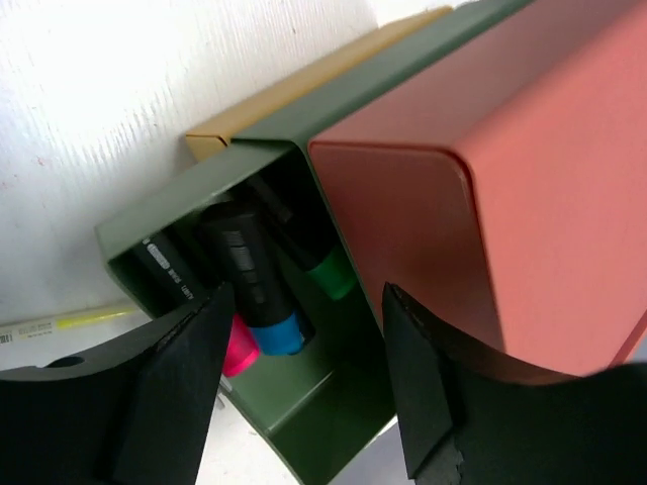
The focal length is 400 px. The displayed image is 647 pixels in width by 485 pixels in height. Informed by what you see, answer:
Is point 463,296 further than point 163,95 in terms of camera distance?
No

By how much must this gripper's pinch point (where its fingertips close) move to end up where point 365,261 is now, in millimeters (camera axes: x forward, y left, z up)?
(17, -24, 11)

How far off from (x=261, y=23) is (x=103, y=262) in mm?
220

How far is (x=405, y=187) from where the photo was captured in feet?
0.380

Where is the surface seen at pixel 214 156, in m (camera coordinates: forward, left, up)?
(0.189, 0.052, 0.044)

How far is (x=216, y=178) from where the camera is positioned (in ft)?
0.523

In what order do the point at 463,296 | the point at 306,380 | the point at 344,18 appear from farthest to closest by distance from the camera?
the point at 344,18 → the point at 306,380 → the point at 463,296

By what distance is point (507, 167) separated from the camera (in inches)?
4.13

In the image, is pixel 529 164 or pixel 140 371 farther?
pixel 529 164

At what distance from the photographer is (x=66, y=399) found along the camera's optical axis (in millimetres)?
55

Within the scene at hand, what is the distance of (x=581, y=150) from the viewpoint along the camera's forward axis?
12.8cm

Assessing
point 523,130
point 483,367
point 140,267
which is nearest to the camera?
point 483,367

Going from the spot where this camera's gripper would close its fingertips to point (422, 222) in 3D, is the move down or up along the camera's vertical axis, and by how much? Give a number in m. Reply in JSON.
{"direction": "up", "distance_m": 0.024}

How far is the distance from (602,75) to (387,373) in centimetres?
21.0

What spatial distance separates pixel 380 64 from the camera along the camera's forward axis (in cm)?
19.9

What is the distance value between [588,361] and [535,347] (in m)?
0.067

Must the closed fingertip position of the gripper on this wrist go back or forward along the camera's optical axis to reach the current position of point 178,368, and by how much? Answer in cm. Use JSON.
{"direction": "back", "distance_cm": 5.3}

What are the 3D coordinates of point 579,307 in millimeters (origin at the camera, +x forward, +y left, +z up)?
(162, -106, -24)

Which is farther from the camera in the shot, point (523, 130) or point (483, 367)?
point (523, 130)

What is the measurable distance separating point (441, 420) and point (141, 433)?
2.34 inches

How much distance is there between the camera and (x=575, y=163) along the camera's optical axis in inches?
5.03

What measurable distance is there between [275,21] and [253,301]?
0.208 meters

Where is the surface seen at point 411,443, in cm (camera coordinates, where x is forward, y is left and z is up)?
(10.5, -2.4, -5.2)

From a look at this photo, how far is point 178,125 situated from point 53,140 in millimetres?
72

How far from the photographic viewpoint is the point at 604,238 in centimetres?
15.9

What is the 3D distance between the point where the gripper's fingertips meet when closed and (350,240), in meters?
0.031

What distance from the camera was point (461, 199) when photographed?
102 mm
